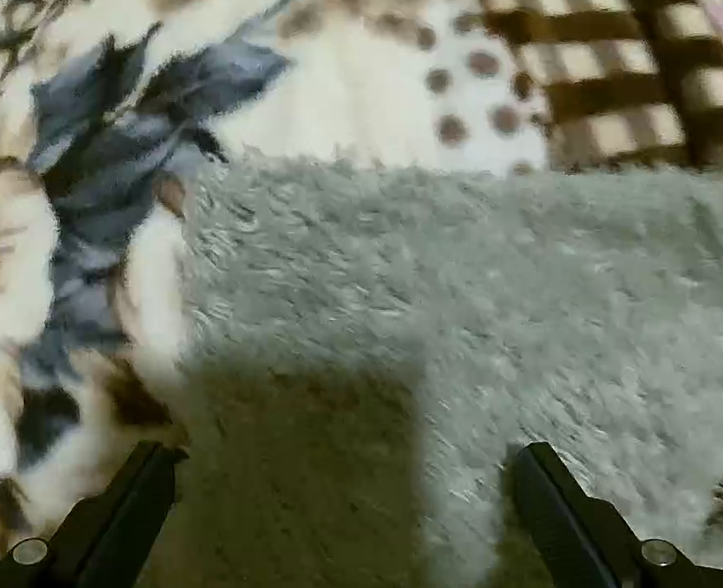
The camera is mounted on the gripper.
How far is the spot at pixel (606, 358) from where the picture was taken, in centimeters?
11.3 cm
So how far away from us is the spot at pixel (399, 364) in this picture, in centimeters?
11.5 cm
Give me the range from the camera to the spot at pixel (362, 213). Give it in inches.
4.7 in
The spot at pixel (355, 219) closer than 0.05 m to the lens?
no
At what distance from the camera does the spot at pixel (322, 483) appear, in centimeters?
10.9 cm
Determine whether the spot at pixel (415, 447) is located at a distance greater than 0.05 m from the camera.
yes
